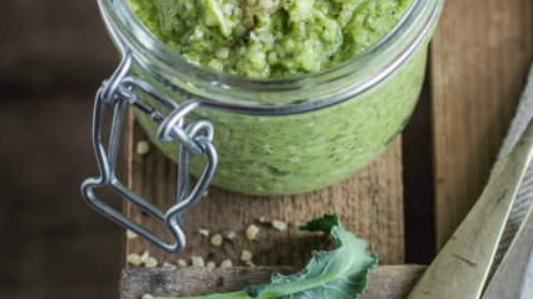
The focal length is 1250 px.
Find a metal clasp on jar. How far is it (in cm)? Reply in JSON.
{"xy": [166, 133], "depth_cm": 31.3}
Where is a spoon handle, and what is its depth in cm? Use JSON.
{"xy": [531, 248], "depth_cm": 37.5}
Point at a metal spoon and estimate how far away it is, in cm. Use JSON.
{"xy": [480, 227], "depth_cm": 37.7}
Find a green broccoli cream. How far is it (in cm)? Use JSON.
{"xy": [279, 1], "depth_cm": 33.3}
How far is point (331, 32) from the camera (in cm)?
33.5
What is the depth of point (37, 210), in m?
0.541
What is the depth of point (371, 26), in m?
0.339
